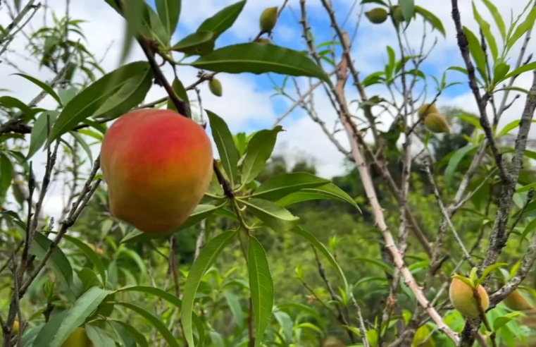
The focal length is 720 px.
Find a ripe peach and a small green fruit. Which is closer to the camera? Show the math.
Ripe peach: pixel (156, 168), depth ≈ 43.1 cm
Small green fruit: pixel (467, 298), depth ≈ 62.0 cm
Comparison: 43.1 < 62.0
Closer: ripe peach
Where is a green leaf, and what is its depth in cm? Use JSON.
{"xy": [260, 61], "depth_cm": 45.2}
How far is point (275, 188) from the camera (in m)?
0.551
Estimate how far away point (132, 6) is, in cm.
32.9
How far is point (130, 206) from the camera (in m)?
0.432
